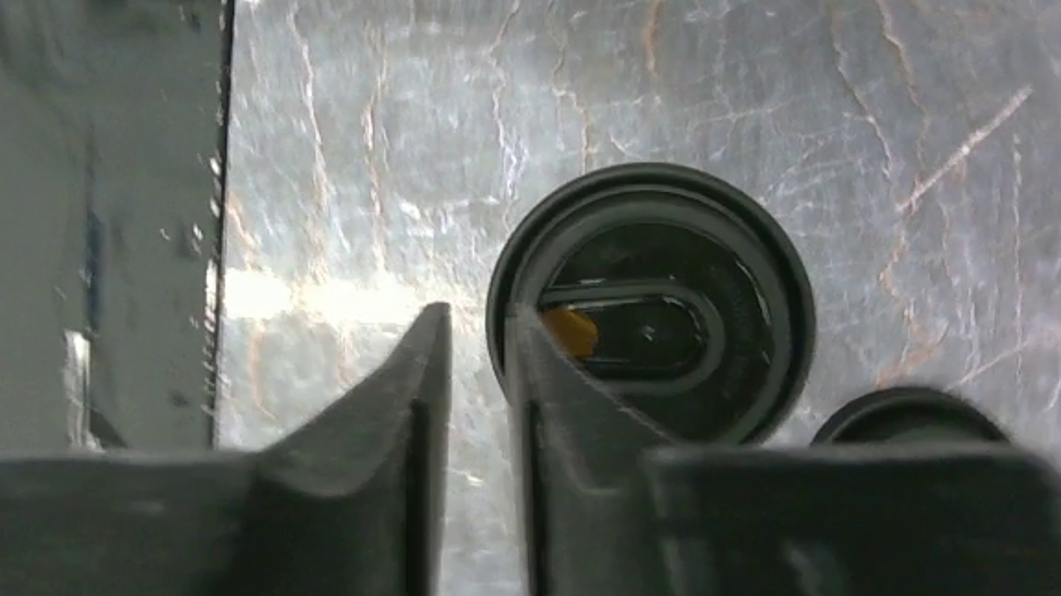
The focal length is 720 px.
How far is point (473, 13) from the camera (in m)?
0.307
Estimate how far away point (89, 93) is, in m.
0.324
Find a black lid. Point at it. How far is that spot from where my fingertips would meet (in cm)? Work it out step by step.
Where the fingertips would meet: pixel (480, 323), depth: about 14.9 cm
Black lid: pixel (654, 268), depth: about 18.7 cm
Ahead = object depth - fingertip depth = 18.7 - 14.9 = 3.8 cm
Right of the fingertips: about 4.4 cm
Down from the fingertips: about -0.9 cm
Distance = sqrt(ahead^2 + right^2 + down^2) = sqrt(3.8^2 + 4.4^2 + (-0.9)^2) = 5.9 cm
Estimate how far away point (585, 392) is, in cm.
9.8
